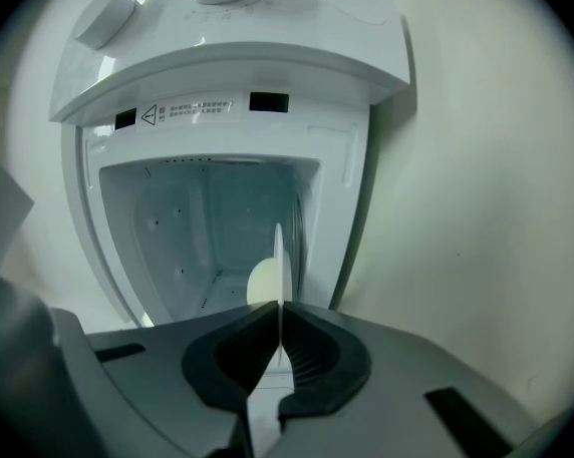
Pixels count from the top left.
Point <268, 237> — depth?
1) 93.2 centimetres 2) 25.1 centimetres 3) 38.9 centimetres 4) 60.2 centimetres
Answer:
3)
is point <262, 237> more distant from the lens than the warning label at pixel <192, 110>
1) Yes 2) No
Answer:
1)
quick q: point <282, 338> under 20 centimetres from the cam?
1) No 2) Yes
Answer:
2)
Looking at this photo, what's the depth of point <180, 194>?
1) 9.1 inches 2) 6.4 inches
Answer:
1)
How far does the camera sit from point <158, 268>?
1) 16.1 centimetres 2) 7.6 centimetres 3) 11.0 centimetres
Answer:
1)
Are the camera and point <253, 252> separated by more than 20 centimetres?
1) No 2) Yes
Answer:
2)
